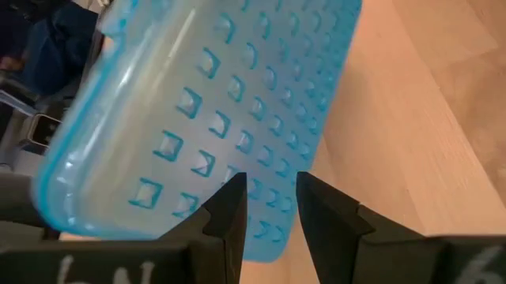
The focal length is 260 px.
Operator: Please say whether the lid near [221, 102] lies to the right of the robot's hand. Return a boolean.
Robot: false
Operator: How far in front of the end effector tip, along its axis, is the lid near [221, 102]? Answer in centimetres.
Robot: 1.7 cm along the approach axis.
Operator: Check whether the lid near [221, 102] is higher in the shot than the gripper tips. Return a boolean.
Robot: True.
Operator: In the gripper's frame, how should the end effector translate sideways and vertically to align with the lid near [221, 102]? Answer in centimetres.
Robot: It's 2.4 cm to the left and 3.3 cm up in the gripper's frame.
